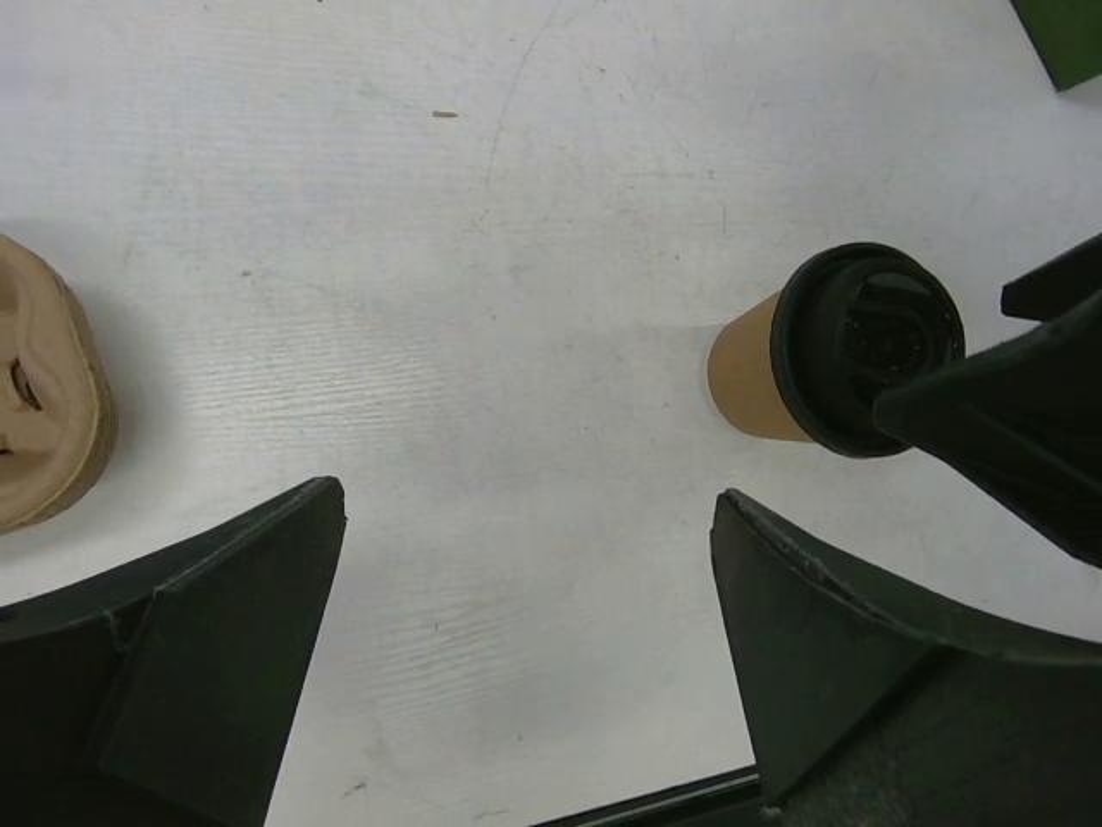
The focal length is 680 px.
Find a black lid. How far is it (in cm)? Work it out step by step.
Position in the image: (866, 323)
Endpoints: (806, 430), (912, 261)
Span in the image = √((912 - 806)² + (430 - 261)²) = 199 px
Real span ≈ 8.2 cm
Distance from the camera = focal length × real span / span in the image = 680 × 8.2 / 199 = 28.0 cm
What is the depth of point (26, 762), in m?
0.06
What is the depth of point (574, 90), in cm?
35.3
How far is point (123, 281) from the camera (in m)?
0.29
